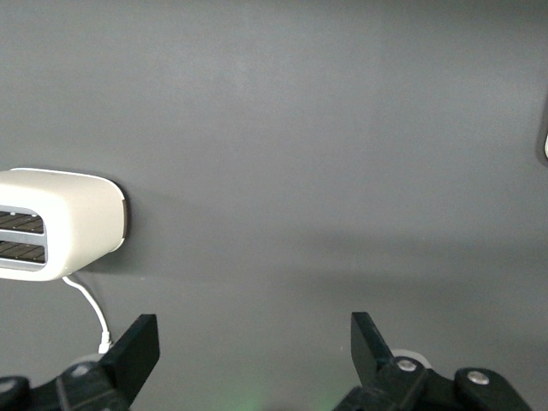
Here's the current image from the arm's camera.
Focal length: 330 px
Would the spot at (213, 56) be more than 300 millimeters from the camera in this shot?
Yes
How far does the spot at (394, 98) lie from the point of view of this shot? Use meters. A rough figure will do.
Roughly 0.51 meters from the viewpoint.
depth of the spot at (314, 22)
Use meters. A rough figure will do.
About 0.50 meters from the camera.
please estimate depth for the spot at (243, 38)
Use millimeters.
Somewhere near 515 millimeters.
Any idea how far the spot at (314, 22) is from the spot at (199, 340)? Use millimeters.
It's about 587 millimeters.
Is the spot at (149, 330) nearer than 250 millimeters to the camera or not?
Yes
